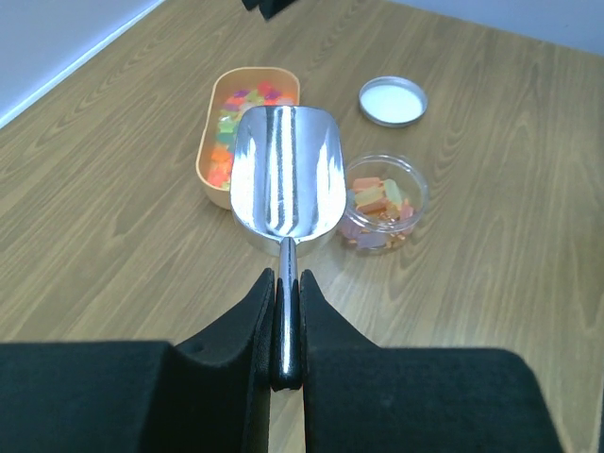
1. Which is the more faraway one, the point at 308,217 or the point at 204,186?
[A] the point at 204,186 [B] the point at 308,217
A
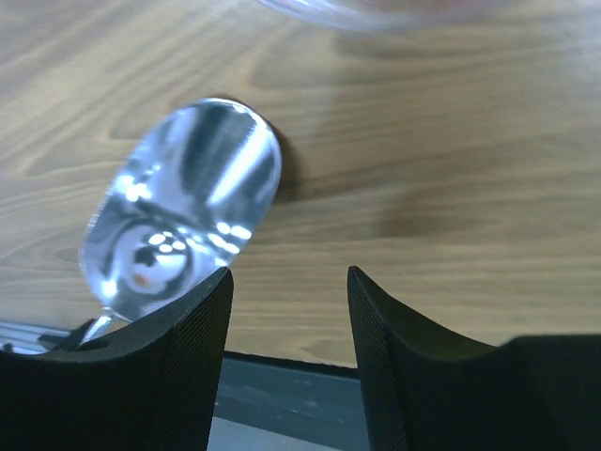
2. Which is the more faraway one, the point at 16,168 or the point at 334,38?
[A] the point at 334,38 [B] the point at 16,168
B
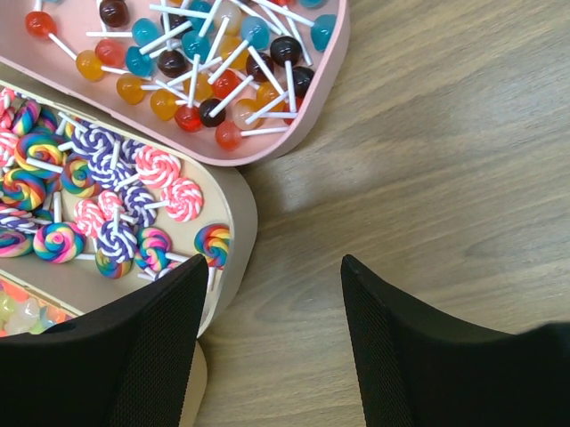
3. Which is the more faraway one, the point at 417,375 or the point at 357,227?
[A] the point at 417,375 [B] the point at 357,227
B
